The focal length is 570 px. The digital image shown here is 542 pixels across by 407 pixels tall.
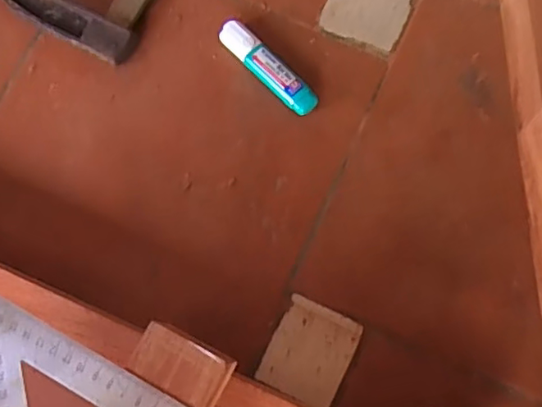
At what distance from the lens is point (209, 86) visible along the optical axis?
0.496 m

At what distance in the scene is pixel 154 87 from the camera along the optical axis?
501 mm

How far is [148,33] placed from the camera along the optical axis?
1.685 feet

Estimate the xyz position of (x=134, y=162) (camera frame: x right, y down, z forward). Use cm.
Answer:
(-11.6, -3.5, 48.5)

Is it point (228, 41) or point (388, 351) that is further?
point (228, 41)

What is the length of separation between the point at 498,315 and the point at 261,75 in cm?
27.4

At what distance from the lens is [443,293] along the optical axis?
0.446 meters

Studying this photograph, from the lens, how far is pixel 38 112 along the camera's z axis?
499 mm

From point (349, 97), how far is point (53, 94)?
0.260m

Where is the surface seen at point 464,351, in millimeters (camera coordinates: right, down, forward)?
(148, 113, 435)

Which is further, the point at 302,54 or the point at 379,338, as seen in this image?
the point at 302,54

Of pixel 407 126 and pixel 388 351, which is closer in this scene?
pixel 388 351

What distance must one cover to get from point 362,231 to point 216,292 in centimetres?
12.8

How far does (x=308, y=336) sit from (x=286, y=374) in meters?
0.033

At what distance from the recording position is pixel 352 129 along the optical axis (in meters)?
0.485

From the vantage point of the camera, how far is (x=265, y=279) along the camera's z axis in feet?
1.488

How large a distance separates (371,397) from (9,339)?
0.851 ft

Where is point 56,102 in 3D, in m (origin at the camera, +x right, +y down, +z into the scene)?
(-0.188, -0.088, 0.500)

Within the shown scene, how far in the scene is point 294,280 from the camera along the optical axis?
0.454 metres

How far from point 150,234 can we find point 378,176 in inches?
7.67

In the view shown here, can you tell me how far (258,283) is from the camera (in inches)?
17.82
